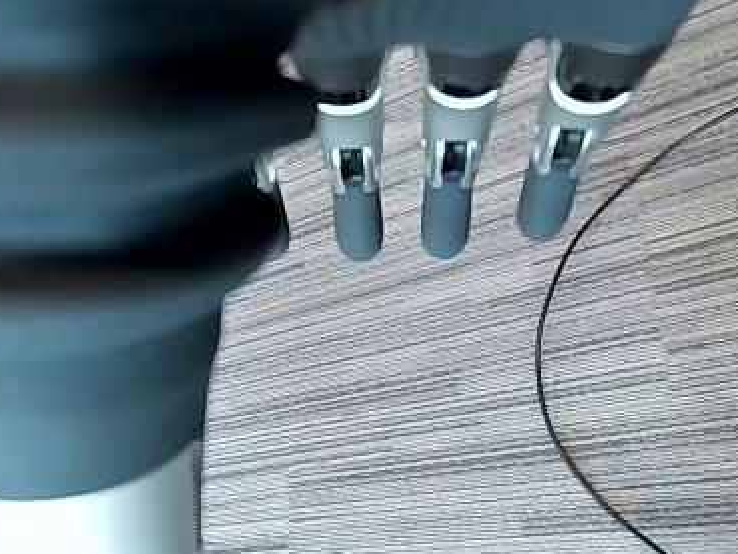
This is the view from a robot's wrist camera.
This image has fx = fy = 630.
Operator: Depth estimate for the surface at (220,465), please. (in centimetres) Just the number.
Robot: 80.3
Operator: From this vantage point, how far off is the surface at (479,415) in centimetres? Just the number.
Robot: 66.5
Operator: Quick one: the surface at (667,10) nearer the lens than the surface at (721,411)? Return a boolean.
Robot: True
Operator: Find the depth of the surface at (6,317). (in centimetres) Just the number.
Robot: 4.4
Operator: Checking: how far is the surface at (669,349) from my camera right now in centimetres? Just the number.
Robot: 60.4
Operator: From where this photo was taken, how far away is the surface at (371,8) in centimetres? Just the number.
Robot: 6.5
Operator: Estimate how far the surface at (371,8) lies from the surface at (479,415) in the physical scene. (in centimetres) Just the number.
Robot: 63.6
